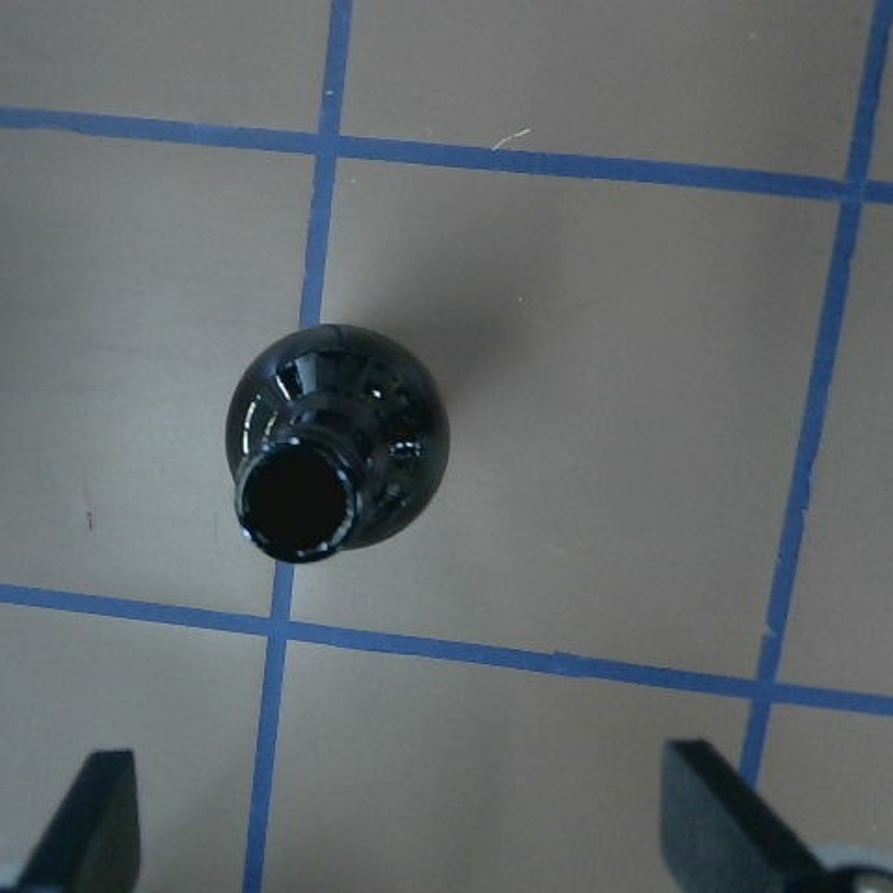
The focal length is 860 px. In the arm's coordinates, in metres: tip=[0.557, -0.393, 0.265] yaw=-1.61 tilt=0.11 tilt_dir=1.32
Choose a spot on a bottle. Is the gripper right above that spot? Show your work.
Bottle: at (328, 492)
Spot straight below the gripper: (413, 525)
Gap right in the image ≈ -0.013 m
Gap up in the image ≈ 0.050 m
Image right, in the arm's axes = (cos(yaw), sin(yaw)) = (cos(-1.61), sin(-1.61)) = (-0.039, -0.999)
Image up, in the arm's axes = (-sin(yaw), cos(yaw)) = (0.999, -0.039)
Move = gap right × image right + gap up × image up = -0.013 × (-0.039, -0.999) + 0.050 × (0.999, -0.039) = (0.050, 0.011) m
New position = tip + move = (0.557, -0.393) + (0.050, 0.011) = (0.607, -0.382) m
Length of the move = √(0.050² + 0.011²) = 0.051 m
Lined up (within 0.02 m)? 0.051 ≥ 0.02, so no
